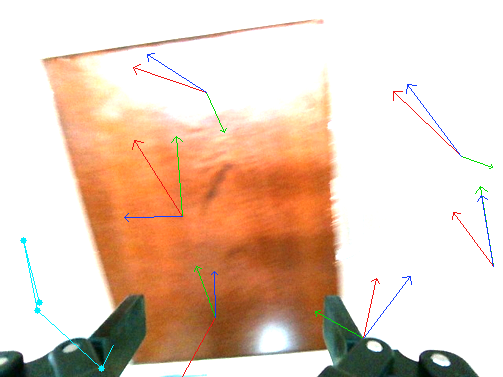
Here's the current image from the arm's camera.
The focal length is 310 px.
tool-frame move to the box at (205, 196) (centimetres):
left: 3.8, up: 4.5, forward: 14.1
